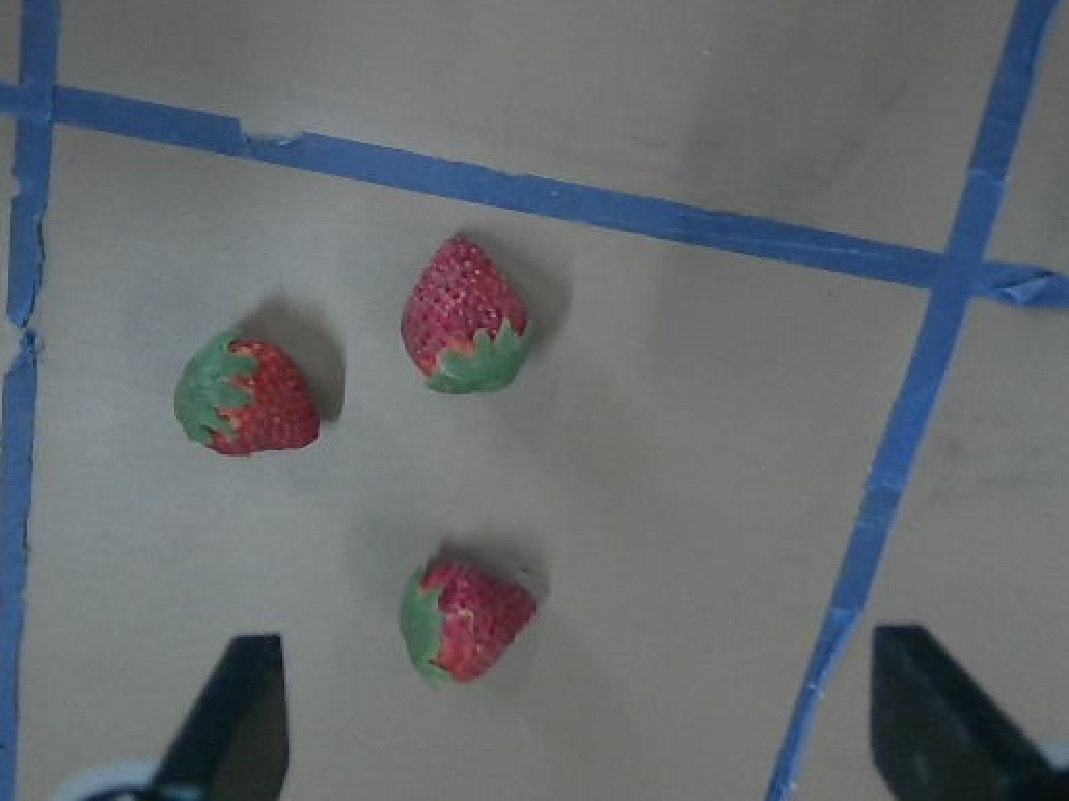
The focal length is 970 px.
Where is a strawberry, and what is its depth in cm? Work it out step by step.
Location: (239, 397)
Edges: (175, 392), (306, 392)
Apparent size = 306 - 175 = 131 px
Actual size ≈ 3.2 cm
Distance from the camera = focal length · actual size / apparent size = 970 · 3.2 / 131 = 23.7 cm
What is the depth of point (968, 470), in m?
0.263
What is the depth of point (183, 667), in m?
0.295
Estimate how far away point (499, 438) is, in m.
0.269
